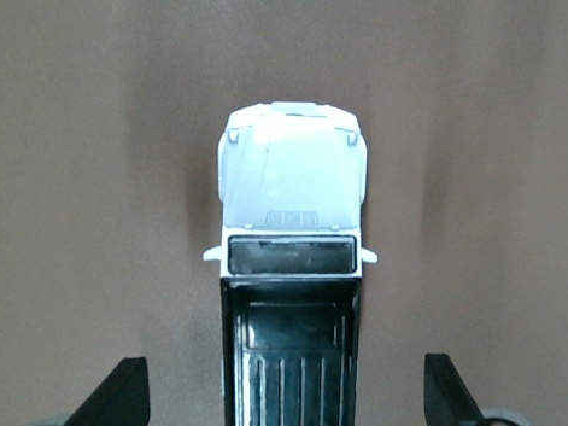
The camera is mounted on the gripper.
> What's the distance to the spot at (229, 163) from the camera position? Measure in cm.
The camera is 15.4 cm from the spot at (229, 163).
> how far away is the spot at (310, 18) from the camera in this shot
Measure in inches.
Roughly 6.6 in.
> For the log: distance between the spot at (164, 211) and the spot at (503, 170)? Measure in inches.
Close to 5.4 in.
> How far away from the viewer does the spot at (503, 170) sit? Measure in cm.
The camera is 18.2 cm from the spot at (503, 170).
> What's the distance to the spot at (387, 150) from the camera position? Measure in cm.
Estimated at 18.1 cm.
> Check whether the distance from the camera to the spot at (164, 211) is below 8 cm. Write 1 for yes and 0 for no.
0
